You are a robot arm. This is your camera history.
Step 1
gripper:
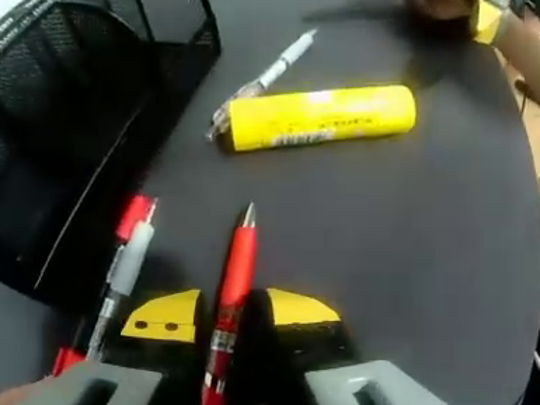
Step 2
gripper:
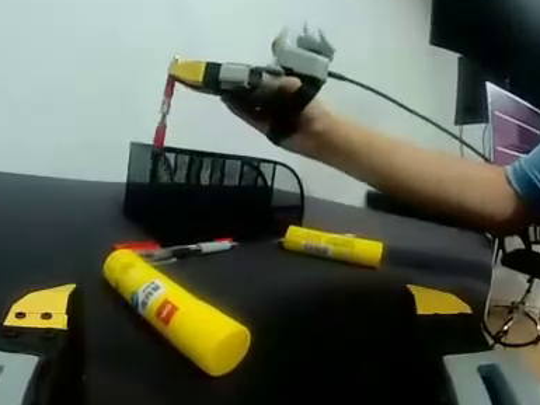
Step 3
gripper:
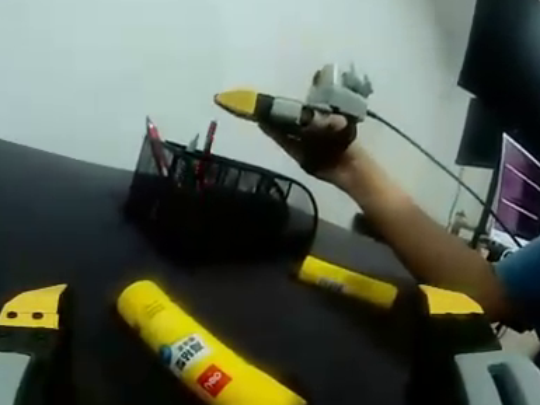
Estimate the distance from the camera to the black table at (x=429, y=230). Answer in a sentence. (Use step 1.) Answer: Its depth is about 14.9 centimetres.
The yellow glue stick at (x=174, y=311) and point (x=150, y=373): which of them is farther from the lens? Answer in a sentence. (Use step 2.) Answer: It would be the yellow glue stick at (x=174, y=311).
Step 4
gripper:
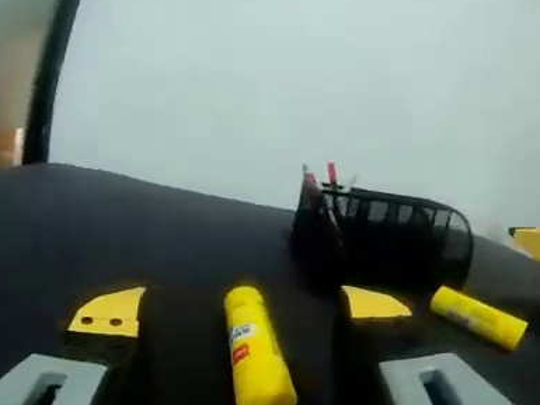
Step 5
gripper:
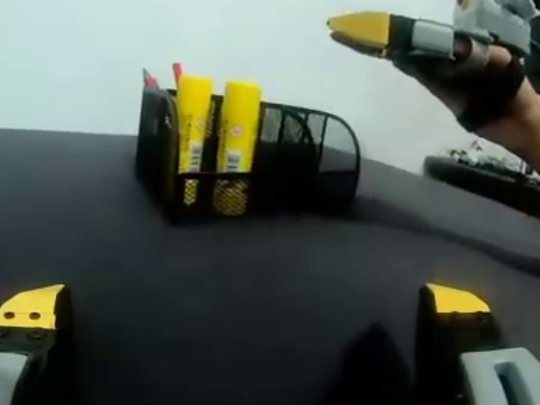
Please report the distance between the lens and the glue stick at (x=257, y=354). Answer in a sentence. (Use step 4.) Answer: I'd say 14.8 centimetres.
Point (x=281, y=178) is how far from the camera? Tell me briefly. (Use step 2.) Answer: 103.6 centimetres from the camera.
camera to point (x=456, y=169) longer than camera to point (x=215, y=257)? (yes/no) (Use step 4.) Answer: yes
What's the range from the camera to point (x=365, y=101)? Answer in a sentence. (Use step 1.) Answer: It's 15.9 centimetres away.
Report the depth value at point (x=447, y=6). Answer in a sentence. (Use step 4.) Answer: Its depth is about 63.1 centimetres.
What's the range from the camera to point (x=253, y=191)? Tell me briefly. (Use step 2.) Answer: 45.5 centimetres.
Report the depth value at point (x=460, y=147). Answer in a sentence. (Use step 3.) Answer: The camera is 122.5 centimetres from point (x=460, y=147).
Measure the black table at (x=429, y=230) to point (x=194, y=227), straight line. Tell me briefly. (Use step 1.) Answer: Somewhere around 12.9 centimetres.
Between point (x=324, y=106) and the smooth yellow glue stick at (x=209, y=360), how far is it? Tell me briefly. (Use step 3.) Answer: Roughly 28.9 centimetres.
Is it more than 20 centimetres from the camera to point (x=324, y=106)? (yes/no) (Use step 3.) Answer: yes
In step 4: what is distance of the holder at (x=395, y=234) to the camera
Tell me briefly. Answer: 38.2 centimetres or so.
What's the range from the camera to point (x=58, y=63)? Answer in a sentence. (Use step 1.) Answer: It's roughly 14.1 centimetres from the lens.
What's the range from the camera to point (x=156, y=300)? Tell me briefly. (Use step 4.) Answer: 21.8 centimetres, roughly.
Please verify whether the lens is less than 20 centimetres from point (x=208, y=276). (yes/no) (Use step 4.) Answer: no
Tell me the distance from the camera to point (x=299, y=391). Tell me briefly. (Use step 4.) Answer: About 15.1 centimetres from the camera.
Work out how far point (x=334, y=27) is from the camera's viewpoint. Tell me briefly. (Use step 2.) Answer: Depth: 104.4 centimetres.
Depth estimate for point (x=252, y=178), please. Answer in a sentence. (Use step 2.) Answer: I'd say 46.3 centimetres.
